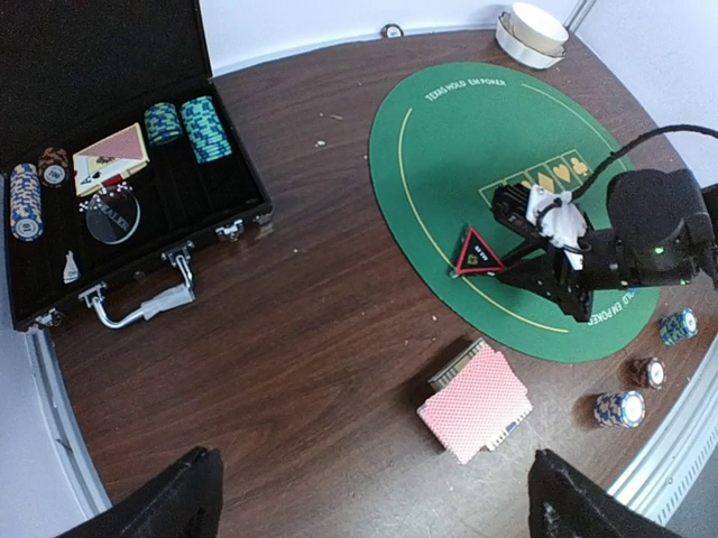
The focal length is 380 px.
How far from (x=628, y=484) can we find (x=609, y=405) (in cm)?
12.3

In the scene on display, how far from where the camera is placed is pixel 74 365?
286mm

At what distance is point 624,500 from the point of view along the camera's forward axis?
330mm

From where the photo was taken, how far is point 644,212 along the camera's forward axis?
20.1cm

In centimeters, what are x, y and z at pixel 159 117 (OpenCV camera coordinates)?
(-23.0, -18.0, 34.7)

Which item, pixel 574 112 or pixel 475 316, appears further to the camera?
pixel 574 112

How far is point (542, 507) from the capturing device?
8.1cm

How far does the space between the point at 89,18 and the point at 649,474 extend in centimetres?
83.6

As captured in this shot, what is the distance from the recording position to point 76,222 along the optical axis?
1.026 feet

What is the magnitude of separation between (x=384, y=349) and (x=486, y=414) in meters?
0.112

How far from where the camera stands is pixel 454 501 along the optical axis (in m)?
0.310

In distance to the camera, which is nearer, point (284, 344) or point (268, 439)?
point (268, 439)

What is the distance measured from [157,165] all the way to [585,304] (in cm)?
46.2

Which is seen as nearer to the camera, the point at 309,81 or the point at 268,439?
the point at 268,439

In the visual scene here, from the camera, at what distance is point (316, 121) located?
0.431 metres

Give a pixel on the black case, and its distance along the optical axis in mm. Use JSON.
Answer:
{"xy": [102, 46], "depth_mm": 284}

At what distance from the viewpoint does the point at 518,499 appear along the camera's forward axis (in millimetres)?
319

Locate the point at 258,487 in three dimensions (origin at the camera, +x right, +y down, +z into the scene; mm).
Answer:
(-96, 181, 287)
